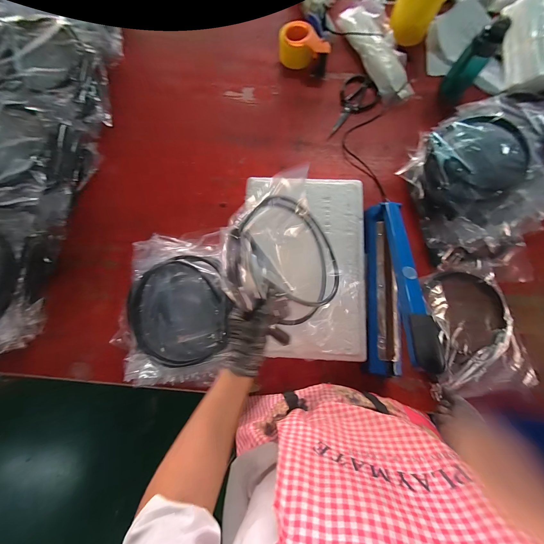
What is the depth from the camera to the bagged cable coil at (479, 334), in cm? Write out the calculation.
Edges: (467, 271), (467, 398)
Physical size across the view ≈ 29.6 cm
Apparent size = 398 - 271 = 127 px
Focal length ≈ 250 px
Depth = focal length × physical size / apparent size = 250 × 29.6 / 127 = 58.3 cm
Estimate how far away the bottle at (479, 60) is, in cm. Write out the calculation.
Edges: (507, 17), (441, 101)
Physical size across the view ≈ 27.6 cm
Apparent size = √((507 - 441)² + (101 - 17)²) = 107 px
Depth = focal length × physical size / apparent size = 250 × 27.6 / 107 = 64.5 cm
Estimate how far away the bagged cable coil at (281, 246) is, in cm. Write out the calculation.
Edges: (289, 170), (288, 326)
Physical size across the view ≈ 26.9 cm
Apparent size = √((289 - 288)² + (326 - 170)²) = 156 px
Depth = focal length × physical size / apparent size = 250 × 26.9 / 156 = 43.1 cm
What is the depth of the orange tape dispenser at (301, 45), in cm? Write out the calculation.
Edges: (302, 20), (302, 70)
Physical size across the view ≈ 14.6 cm
Apparent size = 70 - 20 = 50 px
Depth = focal length × physical size / apparent size = 250 × 14.6 / 50 = 73.0 cm
